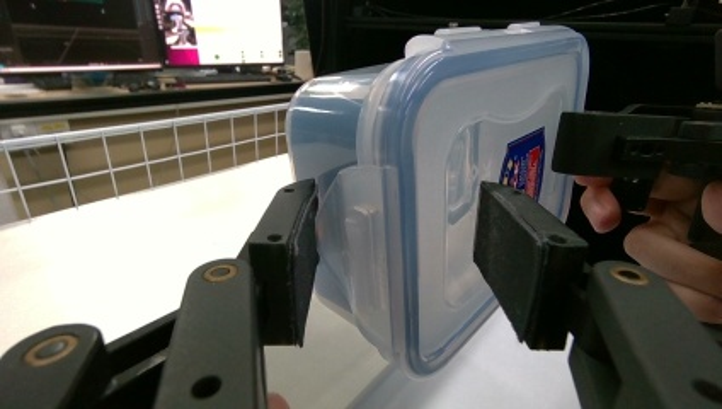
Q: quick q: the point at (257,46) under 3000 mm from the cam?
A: yes
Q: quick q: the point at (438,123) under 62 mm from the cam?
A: no
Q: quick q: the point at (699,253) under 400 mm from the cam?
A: yes
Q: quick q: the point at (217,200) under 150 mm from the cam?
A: no
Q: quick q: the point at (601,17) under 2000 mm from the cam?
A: yes
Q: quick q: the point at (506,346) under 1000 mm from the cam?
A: yes
